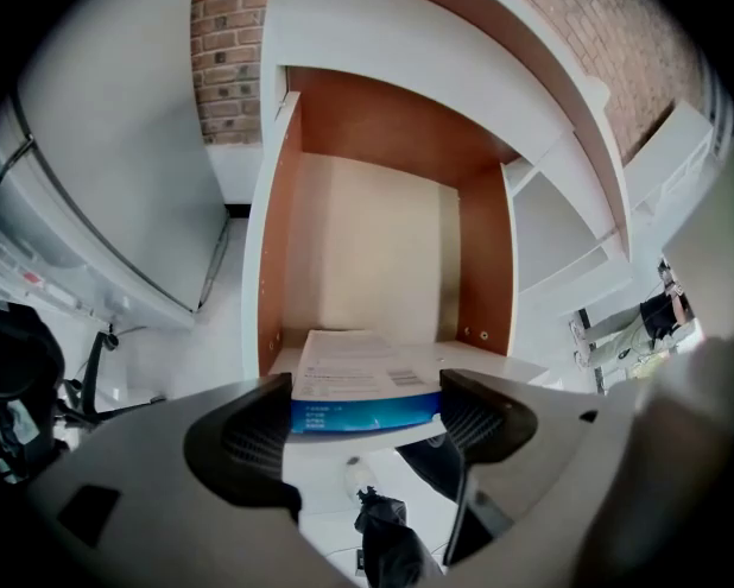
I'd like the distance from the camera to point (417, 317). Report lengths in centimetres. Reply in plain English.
Roughly 25.2 cm.
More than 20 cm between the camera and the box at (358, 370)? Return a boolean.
False
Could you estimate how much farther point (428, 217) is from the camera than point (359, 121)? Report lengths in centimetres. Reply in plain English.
My estimate is 9.9 cm.
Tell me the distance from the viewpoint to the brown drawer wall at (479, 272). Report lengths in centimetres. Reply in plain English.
That's 23.8 cm.
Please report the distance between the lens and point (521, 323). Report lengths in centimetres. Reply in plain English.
About 95.0 cm.
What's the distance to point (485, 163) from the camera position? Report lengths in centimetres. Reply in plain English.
Close to 19.5 cm.
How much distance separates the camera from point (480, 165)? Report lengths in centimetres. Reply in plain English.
I'd estimate 20.2 cm.
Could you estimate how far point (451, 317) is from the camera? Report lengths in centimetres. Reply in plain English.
Point (451, 317) sits about 26.8 cm away.
